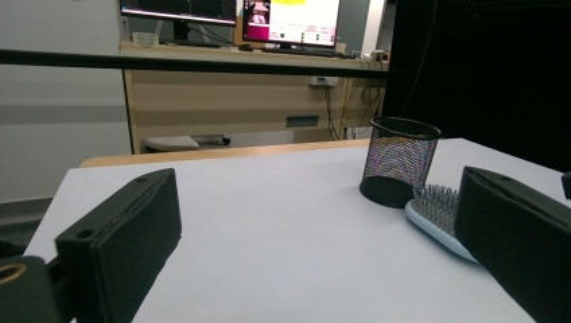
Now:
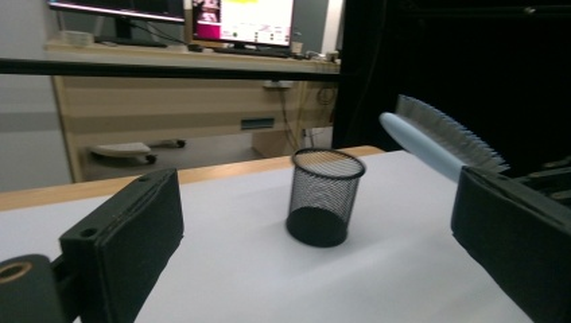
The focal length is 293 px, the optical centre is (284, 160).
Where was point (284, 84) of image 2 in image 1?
[330, 82]
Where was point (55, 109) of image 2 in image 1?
[124, 103]
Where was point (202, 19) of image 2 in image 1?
[252, 21]
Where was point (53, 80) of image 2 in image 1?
[123, 76]
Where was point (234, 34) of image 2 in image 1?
[282, 35]
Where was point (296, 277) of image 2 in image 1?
[379, 228]
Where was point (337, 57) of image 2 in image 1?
[382, 55]
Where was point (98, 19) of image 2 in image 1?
[159, 24]
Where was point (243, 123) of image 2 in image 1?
[288, 120]
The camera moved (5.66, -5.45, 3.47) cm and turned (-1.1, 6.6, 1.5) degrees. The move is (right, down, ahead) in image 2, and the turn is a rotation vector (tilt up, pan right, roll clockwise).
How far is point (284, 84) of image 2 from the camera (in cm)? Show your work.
In image 1: (330, 82)
Lens distortion: small
Corrected for the turn = (330, 82) rotated by (1.1, -6.6, -1.5) degrees = (294, 76)
Disparity in x = 294 - 284 = 10 px
Pixels from centre = 294 - 284 = 10 px
Depth = (focal length · move right - pixels from centre · move ahead) / disparity = (293 · 5.66 - 10 · 3.47) / 10 = (1658.38 - 34.7) / 10 = 1623.68 / 10 = 162.4 cm
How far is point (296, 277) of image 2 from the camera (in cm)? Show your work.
In image 1: (379, 228)
Lens distortion: small
Corrected for the turn = (379, 228) rotated by (1.1, -6.6, -1.5) degrees = (344, 218)
Disparity in y = 218 - 277 = -59 px
Pixels from centre = 218 - 160 = 58 px
Depth = (focal length · move down - pixels from centre · move ahead) / disparity = (293 · (-5.45) - 58 · 3.47) / (-59) = (-1596.85 - 201.26) / (-59) = -1798.11 / (-59) = 30.5 cm
